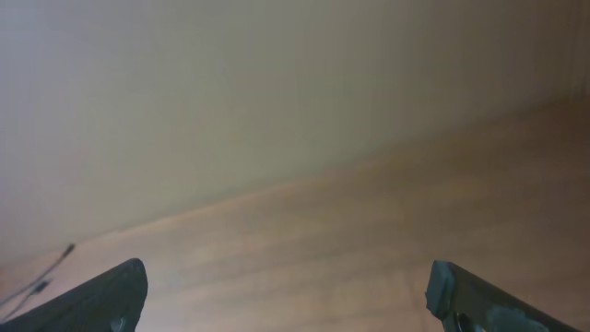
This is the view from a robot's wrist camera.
Input: Which is closer to the camera if you compare the spot at pixel <112, 287> and the spot at pixel <58, 118>?
Output: spot at pixel <112, 287>
Input: the depth at the spot at pixel <44, 297> in inches?
Output: 23.3
Input: Are the camera and the spot at pixel <150, 243> separated by more than 10 in? True or false?
Output: true
Input: Which would the camera see as farther away: the spot at pixel <322, 111> or the spot at pixel <425, 253>?
Output: spot at pixel <322, 111>
